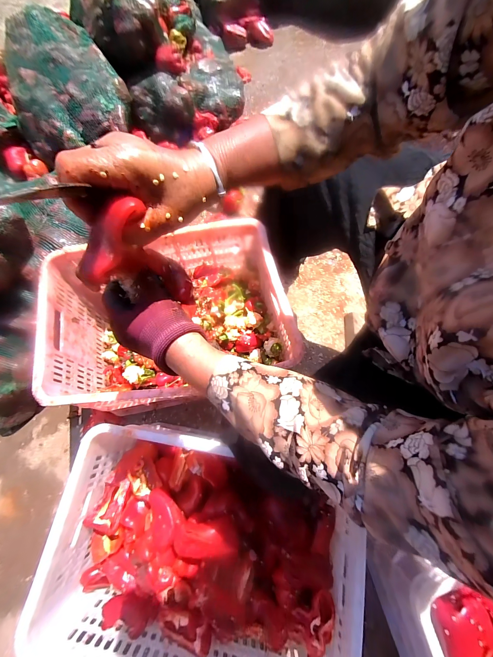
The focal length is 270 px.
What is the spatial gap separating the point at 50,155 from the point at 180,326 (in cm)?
114.8

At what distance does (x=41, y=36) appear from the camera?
0.926 metres

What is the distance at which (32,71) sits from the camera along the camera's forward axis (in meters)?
0.915

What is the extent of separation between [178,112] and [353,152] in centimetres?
96.5

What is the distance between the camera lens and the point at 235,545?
45.1cm

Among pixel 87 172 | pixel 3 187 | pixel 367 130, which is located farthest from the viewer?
pixel 3 187

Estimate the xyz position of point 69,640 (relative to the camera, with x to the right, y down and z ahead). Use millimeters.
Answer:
(-291, 512, 437)

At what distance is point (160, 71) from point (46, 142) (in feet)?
1.550

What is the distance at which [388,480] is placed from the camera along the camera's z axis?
20.1 centimetres

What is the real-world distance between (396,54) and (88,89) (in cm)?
106.2

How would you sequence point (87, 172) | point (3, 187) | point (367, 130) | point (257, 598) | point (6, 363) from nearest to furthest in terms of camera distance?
point (87, 172), point (367, 130), point (257, 598), point (3, 187), point (6, 363)

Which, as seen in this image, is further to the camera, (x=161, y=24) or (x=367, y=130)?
(x=161, y=24)

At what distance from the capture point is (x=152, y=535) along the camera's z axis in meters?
0.481

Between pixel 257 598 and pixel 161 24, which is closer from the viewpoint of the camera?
pixel 257 598

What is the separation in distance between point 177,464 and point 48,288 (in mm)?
479

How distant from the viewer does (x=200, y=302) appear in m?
0.645

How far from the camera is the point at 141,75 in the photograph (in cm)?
93.2

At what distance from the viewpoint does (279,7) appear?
3.983ft

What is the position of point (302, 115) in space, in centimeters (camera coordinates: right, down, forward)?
(5.3, -20.4, 25.5)

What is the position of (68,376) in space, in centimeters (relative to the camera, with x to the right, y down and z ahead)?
(-39.7, 10.7, 59.5)

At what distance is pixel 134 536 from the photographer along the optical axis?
518mm

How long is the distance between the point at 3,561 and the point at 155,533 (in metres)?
0.532

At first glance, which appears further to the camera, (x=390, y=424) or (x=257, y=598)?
(x=257, y=598)
